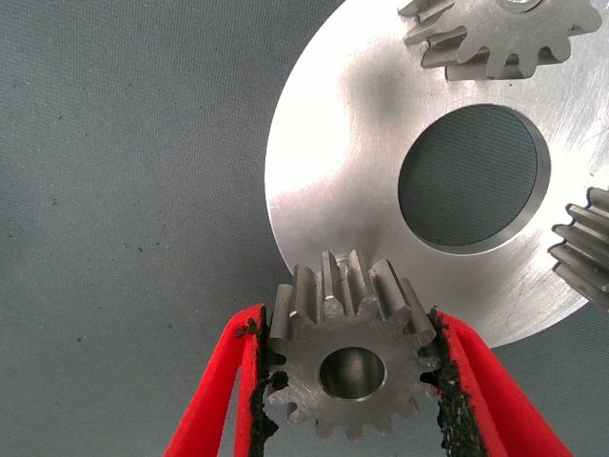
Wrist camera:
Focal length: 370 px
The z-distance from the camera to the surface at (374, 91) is 114 mm.
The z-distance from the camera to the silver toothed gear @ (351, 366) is 89 mm.
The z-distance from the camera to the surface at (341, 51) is 110 mm.
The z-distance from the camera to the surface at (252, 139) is 125 mm.
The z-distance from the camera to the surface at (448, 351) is 77 mm.
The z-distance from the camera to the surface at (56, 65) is 116 mm.
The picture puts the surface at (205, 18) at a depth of 112 mm.
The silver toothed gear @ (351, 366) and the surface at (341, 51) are 88 mm apart.
